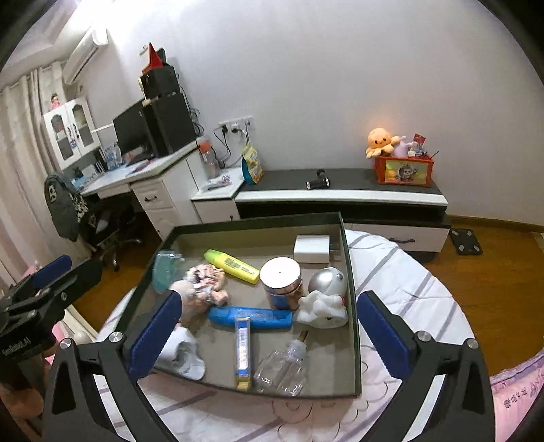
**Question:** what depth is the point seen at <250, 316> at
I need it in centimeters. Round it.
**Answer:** That's 23 centimetres.

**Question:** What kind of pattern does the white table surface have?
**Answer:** Grey marble-like veins

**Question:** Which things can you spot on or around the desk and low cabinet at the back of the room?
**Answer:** Speakers, a monitor, plush toys, a red box, an office chair

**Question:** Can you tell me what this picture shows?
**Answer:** A gripper with dark fingers is held over a bin of assorted small items on a white table, in a room with a desk, speakers and plush toys.

